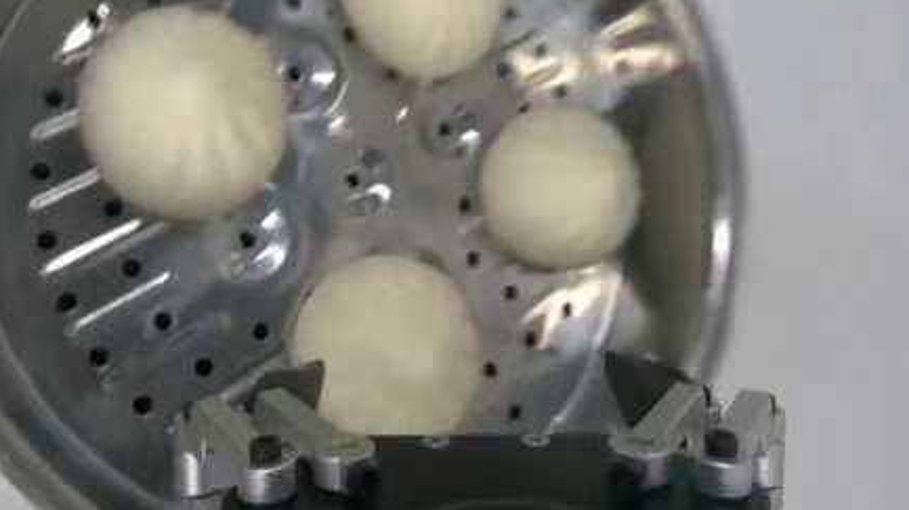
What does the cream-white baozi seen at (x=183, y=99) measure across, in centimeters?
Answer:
about 6.8 centimeters
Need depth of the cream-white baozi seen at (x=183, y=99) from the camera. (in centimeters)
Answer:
about 22.8 centimeters
